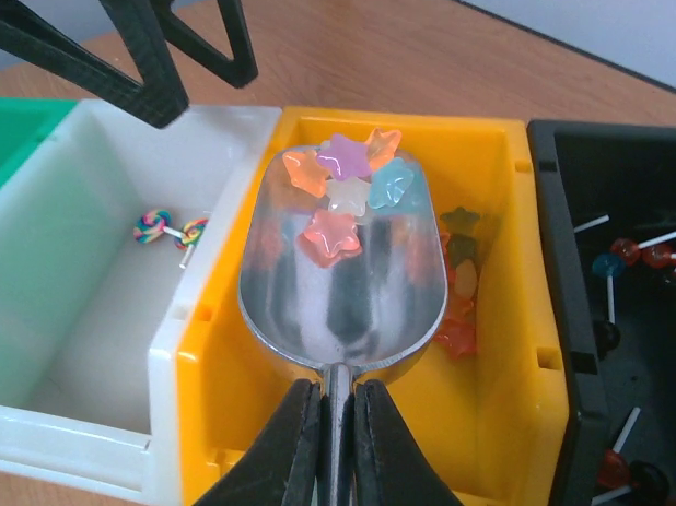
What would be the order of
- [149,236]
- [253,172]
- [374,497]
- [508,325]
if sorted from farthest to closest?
[149,236] → [253,172] → [508,325] → [374,497]

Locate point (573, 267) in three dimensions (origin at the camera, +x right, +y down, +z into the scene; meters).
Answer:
(0.083, 0.005, 0.150)

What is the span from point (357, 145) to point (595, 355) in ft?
0.367

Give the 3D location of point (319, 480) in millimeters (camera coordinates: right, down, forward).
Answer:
(-3, 40, 75)

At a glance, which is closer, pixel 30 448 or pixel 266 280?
pixel 266 280

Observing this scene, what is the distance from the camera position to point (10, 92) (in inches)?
16.09

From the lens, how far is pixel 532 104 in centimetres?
33.7

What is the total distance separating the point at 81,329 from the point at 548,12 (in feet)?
1.589

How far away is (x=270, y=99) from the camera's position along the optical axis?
367mm

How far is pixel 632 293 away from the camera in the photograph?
22.6cm

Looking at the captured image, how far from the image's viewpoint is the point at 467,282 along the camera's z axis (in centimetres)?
22.6

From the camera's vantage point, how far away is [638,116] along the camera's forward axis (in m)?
0.319

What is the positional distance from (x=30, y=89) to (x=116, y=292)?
0.293 m

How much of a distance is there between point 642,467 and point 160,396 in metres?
0.187

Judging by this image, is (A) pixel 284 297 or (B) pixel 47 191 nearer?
(A) pixel 284 297

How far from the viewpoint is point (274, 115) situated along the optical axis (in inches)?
8.64

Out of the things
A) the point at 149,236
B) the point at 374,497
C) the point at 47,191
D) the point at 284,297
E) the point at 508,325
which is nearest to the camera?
the point at 374,497

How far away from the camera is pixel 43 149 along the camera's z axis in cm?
21.6

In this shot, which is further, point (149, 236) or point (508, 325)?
point (149, 236)

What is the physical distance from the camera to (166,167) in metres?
0.256

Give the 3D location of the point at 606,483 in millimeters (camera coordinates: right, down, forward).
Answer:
(107, 92, 170)

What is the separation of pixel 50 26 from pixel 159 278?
14.6cm

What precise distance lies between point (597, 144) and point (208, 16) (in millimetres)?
445
